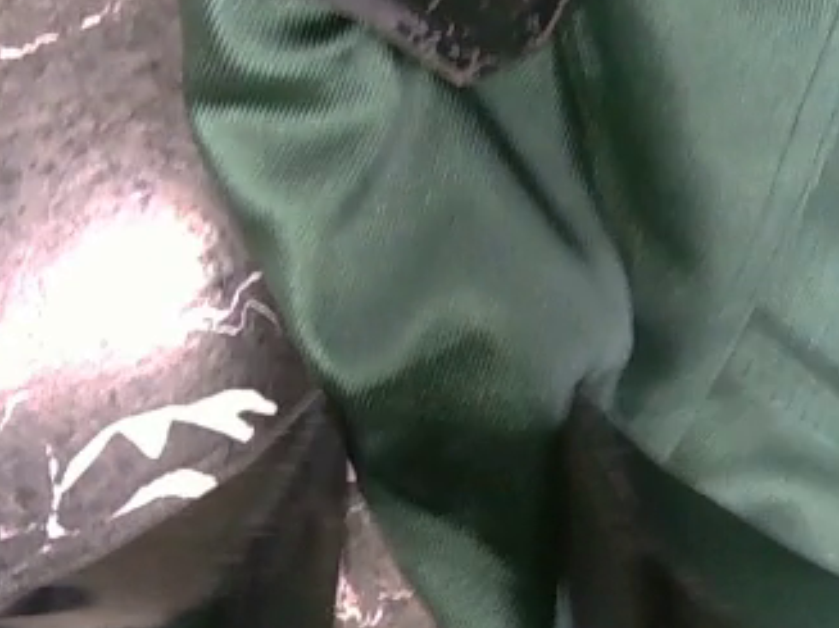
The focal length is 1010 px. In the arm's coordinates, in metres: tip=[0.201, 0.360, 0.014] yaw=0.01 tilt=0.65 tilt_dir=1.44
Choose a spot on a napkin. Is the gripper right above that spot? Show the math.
Napkin: at (475, 319)
Spot straight below the gripper: (447, 408)
Gap right in the image ≈ 0.002 m
Gap up in the image ≈ 0.017 m
Image right, in the arm's axes = (cos(yaw), sin(yaw)) = (cos(0.01), sin(0.01)) = (1.000, 0.010)
Image up, in the arm's axes = (-sin(yaw), cos(yaw)) = (-0.010, 1.000)
Move = gap right × image right + gap up × image up = 0.002 × (1.000, 0.010) + 0.017 × (-0.010, 1.000) = (0.002, 0.017) m
Goal = tip + move = (0.201, 0.360) + (0.002, 0.017) = (0.203, 0.377) m
Length of the move = √(0.002² + 0.017²) = 0.017 m
Lined up (within 0.02 m)? 0.017 < 0.02, so yes
